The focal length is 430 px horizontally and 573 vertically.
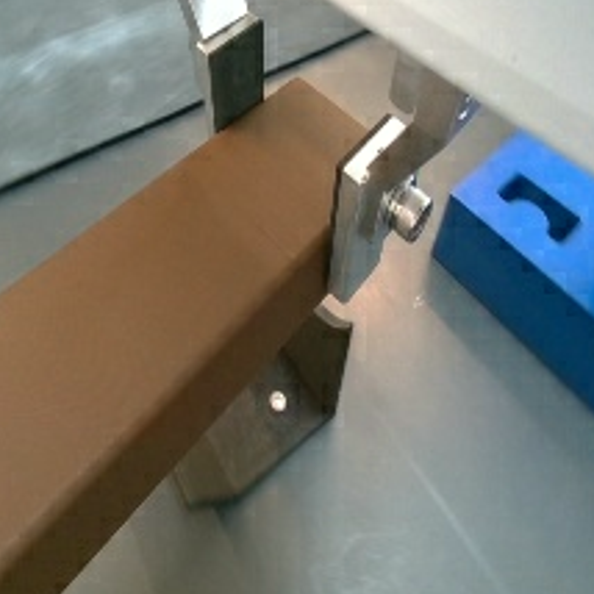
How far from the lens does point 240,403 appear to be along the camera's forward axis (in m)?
0.278

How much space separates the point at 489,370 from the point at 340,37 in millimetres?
350

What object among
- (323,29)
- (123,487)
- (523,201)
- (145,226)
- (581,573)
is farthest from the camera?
(323,29)

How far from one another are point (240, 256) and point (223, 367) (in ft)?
0.077

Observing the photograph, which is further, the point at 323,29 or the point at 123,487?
the point at 323,29

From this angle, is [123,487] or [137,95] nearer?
[123,487]

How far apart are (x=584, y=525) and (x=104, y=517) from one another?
0.910ft

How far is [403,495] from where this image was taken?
26.5 cm

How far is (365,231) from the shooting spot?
122 millimetres

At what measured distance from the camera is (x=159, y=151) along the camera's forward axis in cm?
40.8

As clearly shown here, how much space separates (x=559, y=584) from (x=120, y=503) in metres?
0.251

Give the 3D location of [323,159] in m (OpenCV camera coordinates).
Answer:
(0.008, -0.034, 0.142)

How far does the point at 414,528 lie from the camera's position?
0.256 meters

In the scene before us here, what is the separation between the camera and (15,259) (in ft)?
1.094

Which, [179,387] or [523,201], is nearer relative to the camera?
[179,387]

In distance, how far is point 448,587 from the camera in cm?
24.2

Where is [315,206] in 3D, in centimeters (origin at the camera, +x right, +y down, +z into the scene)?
(0.5, -2.0, 13.1)

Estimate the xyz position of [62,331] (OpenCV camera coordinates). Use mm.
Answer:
(-57, 6, 101)

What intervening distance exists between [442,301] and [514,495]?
4.48 inches

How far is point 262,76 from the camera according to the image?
15.0 cm

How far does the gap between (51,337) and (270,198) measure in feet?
0.217

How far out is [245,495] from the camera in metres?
0.257

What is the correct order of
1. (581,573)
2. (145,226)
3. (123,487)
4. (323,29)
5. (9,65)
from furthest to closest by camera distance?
(323,29) → (9,65) → (581,573) → (145,226) → (123,487)
